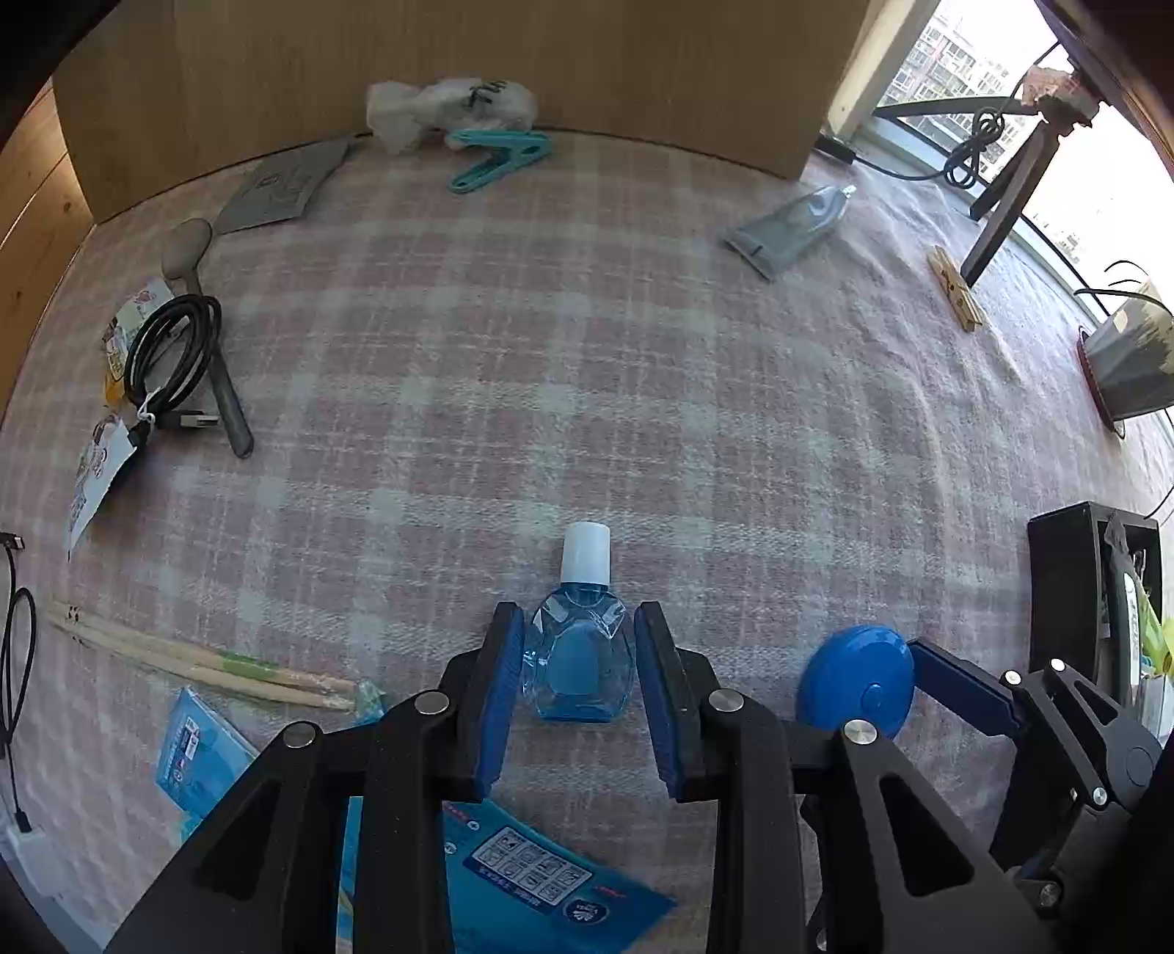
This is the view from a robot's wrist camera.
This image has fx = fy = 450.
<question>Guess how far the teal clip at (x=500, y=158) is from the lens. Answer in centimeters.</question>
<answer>16.3 centimeters</answer>
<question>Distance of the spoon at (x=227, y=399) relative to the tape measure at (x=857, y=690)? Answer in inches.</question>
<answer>9.5 inches</answer>
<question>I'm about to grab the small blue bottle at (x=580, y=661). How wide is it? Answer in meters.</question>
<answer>0.025 meters</answer>
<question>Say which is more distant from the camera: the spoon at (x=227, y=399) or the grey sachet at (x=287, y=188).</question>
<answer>the grey sachet</answer>
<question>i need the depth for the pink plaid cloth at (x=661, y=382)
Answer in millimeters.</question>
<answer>147 millimeters</answer>
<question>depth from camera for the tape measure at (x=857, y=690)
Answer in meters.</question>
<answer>0.115 meters</answer>
